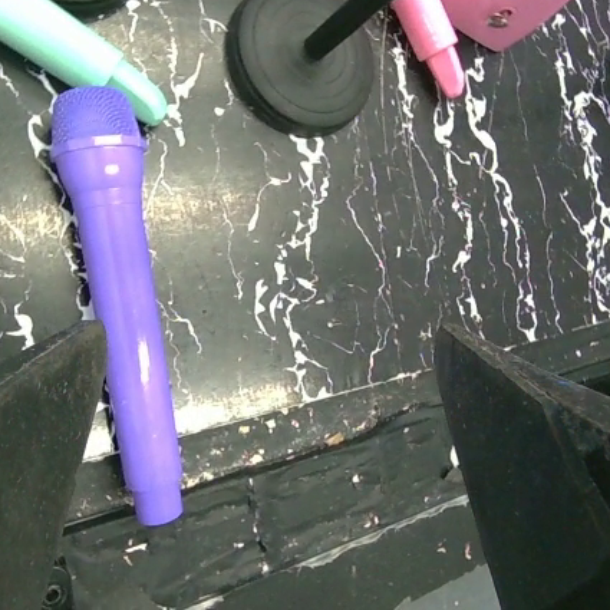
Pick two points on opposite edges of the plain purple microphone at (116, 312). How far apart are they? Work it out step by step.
Actual size ≈ 22.7 cm
Endpoints: (92, 88), (140, 520)
Size in the image = √((140 − 92)² + (520 − 88)²) = 435 px
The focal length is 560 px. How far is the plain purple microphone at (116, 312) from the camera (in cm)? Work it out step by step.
Distance = focal length × actual size / size in the image = 560 × 22.7 / 435 = 29.2 cm
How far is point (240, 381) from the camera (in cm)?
35.2
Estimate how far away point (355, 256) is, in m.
0.398
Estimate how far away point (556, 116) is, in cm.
50.9
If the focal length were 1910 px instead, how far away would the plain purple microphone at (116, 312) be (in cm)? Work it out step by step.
Distance = focal length × actual size / size in the image = 1910 × 22.7 / 435 = 99.7 cm
